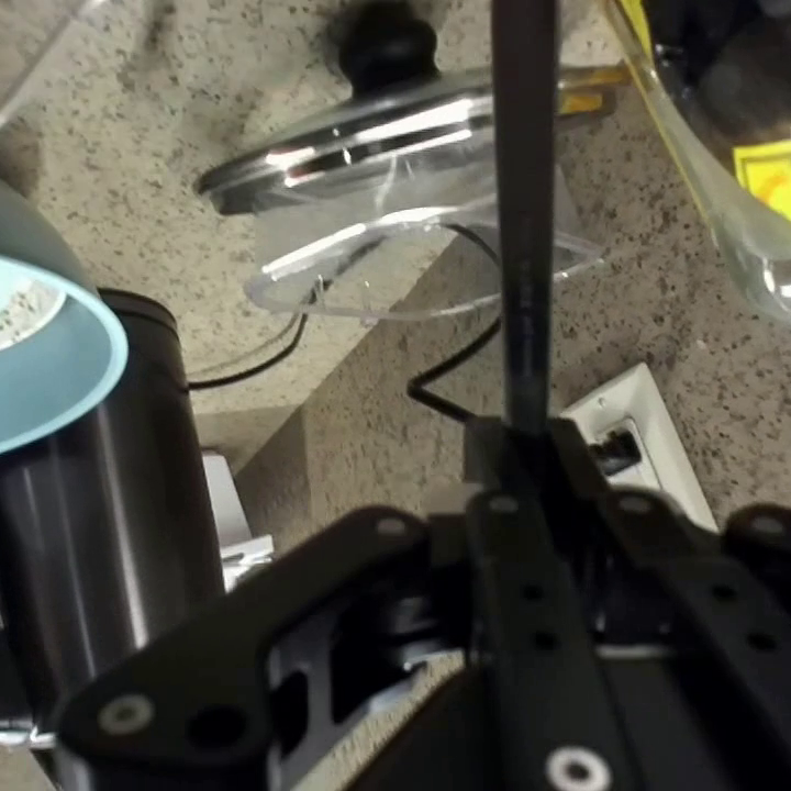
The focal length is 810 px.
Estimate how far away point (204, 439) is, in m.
0.800
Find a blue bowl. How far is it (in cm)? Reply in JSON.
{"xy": [14, 405], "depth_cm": 40.7}
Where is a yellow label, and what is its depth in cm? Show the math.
Position in the image: (780, 185)
Edge pixels: (768, 142), (787, 220)
Apparent span = √((787 - 768)² + (220 - 142)²) = 80 px
Real span ≈ 2.0 cm
Depth = focal length · real span / apparent span = 810 · 2.0 / 80 = 20.2 cm
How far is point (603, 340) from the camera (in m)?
0.449
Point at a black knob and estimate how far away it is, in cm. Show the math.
Position in the image: (388, 51)
Edge pixels: (338, 55), (436, 34)
Apparent span = √((436 - 338)² + (55 - 34)²) = 100 px
Real span ≈ 4.2 cm
Depth = focal length · real span / apparent span = 810 · 4.2 / 100 = 34.0 cm
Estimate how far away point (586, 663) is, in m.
0.086
